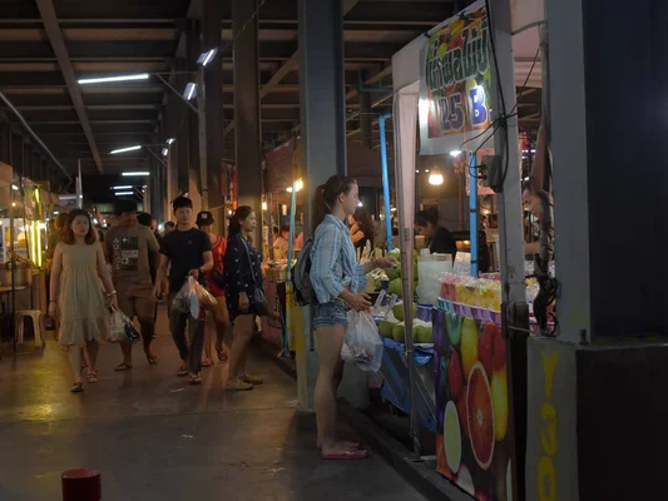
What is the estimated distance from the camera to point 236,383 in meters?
9.35

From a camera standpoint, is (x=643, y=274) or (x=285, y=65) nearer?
(x=643, y=274)

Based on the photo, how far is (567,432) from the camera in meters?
3.61

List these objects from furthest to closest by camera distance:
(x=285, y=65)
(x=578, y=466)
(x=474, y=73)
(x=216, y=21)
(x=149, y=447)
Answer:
1. (x=285, y=65)
2. (x=216, y=21)
3. (x=149, y=447)
4. (x=474, y=73)
5. (x=578, y=466)

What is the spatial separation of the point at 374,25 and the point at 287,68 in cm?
417

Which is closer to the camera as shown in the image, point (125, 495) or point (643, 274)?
point (643, 274)

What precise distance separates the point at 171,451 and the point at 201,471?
670 mm

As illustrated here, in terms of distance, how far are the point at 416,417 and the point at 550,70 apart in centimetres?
287

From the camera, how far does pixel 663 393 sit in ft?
11.9

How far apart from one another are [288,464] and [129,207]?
17.9ft

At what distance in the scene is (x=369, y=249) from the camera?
10029 mm

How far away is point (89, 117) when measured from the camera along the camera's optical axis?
1349 inches

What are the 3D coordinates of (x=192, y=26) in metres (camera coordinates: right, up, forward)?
(-3.27, 5.17, 21.15)

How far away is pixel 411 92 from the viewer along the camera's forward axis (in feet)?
20.8

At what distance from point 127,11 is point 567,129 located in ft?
58.6

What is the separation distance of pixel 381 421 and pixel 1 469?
117 inches

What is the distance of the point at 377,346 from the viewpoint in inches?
247

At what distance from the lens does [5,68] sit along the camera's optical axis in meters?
25.7

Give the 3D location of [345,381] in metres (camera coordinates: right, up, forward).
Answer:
(0.10, -1.19, 8.35)

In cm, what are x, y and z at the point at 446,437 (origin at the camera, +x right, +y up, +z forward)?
(68, -113, 552)

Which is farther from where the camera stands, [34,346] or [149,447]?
[34,346]

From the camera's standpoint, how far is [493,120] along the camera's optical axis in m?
4.68

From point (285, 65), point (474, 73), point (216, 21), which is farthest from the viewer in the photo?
point (285, 65)
